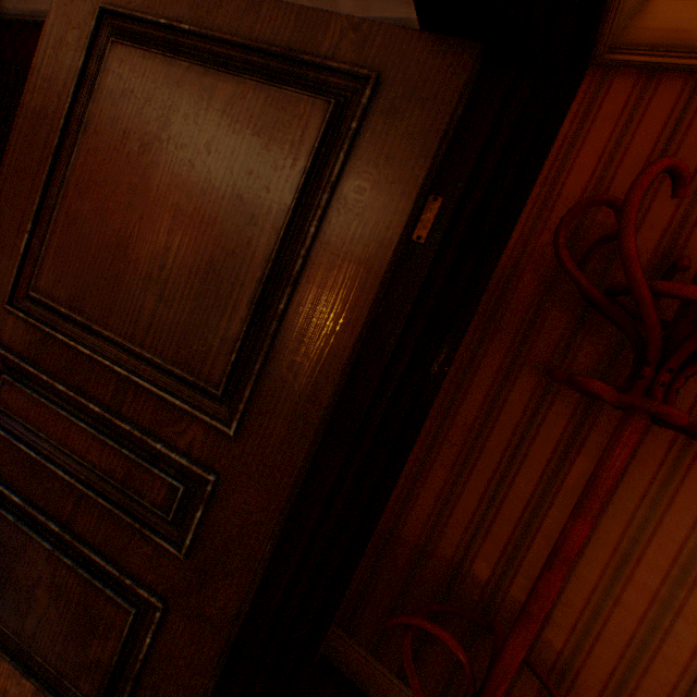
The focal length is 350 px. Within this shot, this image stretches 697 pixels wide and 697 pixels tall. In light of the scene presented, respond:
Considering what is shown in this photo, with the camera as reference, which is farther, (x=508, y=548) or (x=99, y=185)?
(x=508, y=548)

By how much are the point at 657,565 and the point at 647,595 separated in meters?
0.12

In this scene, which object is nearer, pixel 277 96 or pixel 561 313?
pixel 277 96

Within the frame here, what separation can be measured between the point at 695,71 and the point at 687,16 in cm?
19

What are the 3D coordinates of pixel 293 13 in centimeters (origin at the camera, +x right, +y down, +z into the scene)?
(-13, -81, 84)

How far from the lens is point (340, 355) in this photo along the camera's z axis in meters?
0.82

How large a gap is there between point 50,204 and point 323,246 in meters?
0.88

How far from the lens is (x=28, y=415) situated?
104cm

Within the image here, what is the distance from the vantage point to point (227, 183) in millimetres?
881

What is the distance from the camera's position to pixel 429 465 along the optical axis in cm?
162

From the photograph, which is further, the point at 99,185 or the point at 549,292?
the point at 549,292

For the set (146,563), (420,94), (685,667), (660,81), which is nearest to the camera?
(420,94)

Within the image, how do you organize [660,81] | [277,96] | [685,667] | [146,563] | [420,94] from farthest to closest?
[660,81]
[685,667]
[146,563]
[277,96]
[420,94]

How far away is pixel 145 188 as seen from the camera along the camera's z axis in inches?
37.1

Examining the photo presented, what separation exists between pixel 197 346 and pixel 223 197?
1.27ft

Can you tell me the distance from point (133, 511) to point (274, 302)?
71 centimetres

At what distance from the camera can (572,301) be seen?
1.44 m

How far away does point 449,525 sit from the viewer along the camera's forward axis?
1566 mm

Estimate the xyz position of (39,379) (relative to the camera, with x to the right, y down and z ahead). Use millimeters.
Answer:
(-929, 93, 1049)

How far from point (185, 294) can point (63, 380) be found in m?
0.48

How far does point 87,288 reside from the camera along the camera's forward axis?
0.99 metres

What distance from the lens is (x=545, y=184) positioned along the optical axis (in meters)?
1.51

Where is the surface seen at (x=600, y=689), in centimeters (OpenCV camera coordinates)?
(95, 129, 132)
